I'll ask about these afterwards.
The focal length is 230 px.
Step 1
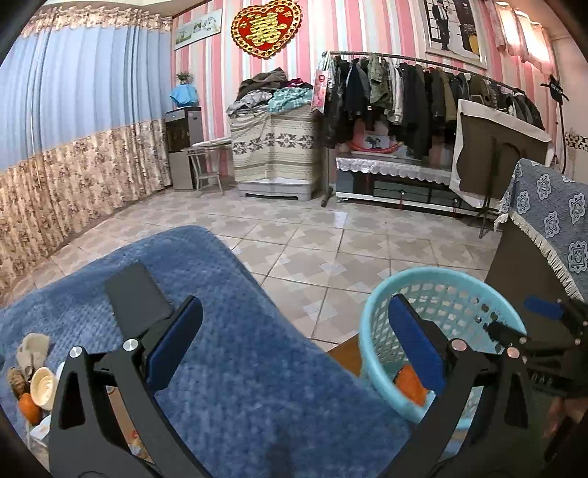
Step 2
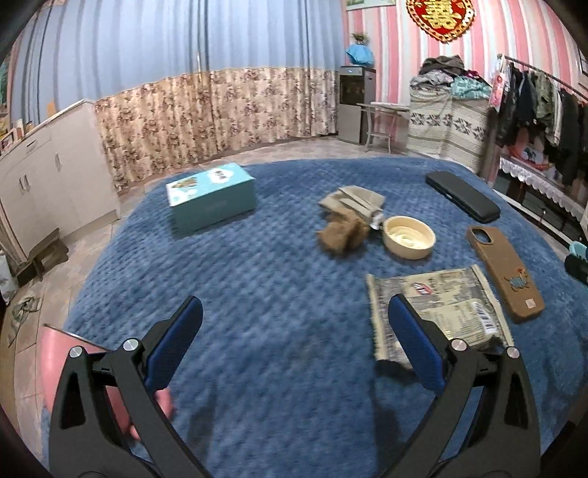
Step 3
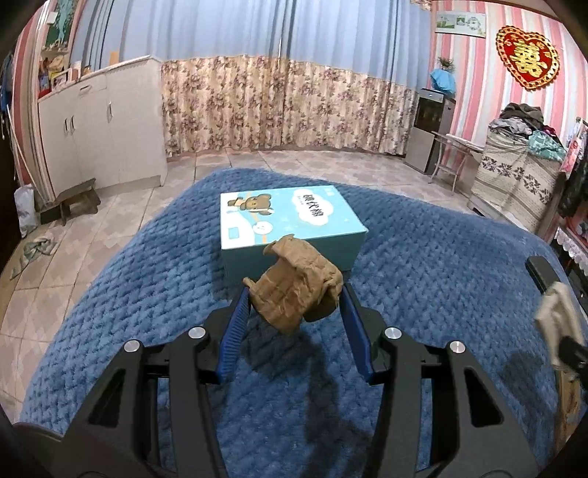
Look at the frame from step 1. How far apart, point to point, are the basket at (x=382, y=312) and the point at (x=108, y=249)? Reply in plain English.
A string stretched from the basket at (x=382, y=312) to the point at (x=108, y=249) would measure 1.91 m.
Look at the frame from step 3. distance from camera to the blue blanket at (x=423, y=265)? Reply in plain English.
The camera's distance to the blue blanket at (x=423, y=265) comes out to 0.20 m.
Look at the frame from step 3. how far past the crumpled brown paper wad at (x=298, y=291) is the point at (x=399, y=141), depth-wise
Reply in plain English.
The extra depth of the point at (x=399, y=141) over the crumpled brown paper wad at (x=298, y=291) is 2.39 m.
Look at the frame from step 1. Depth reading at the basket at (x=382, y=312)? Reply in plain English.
Seen from the camera, the basket at (x=382, y=312) lies at a depth of 0.29 m.
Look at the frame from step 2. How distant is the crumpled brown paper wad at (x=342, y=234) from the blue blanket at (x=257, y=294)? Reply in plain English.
The blue blanket at (x=257, y=294) and the crumpled brown paper wad at (x=342, y=234) are 0.10 m apart.
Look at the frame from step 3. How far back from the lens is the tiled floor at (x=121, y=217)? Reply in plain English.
The z-distance from the camera to the tiled floor at (x=121, y=217) is 1.09 m.
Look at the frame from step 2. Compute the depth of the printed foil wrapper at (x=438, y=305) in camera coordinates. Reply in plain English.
In camera coordinates, the printed foil wrapper at (x=438, y=305) has a depth of 0.15 m.
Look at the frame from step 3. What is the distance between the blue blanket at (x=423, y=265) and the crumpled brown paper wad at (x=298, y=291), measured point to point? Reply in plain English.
From the blue blanket at (x=423, y=265) to the crumpled brown paper wad at (x=298, y=291) it is 0.16 m.
